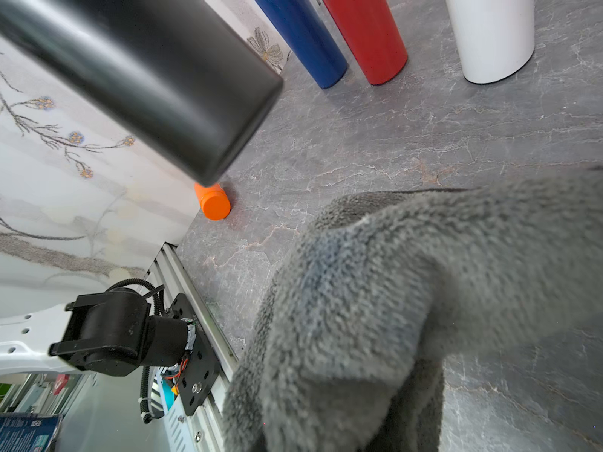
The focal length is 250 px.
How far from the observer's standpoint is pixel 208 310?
44.5cm

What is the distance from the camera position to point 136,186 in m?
0.612

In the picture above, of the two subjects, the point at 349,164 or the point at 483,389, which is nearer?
the point at 483,389

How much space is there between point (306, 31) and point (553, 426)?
484mm

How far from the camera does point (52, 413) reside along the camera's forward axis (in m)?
0.666

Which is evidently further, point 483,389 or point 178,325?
point 178,325

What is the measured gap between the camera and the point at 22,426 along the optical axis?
0.588m

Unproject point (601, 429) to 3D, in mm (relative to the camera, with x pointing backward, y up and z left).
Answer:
(-134, -108, -170)

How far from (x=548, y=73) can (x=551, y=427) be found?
10.94 inches

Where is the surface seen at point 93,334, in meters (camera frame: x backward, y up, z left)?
(-0.314, -0.116, 0.238)

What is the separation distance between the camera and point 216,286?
45.4 centimetres

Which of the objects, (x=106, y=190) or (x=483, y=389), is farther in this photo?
(x=106, y=190)

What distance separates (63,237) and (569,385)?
2.597ft

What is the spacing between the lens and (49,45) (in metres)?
0.090

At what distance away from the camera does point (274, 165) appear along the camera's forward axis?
0.483 metres

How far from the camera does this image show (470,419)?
0.173m

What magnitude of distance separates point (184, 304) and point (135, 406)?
176 millimetres
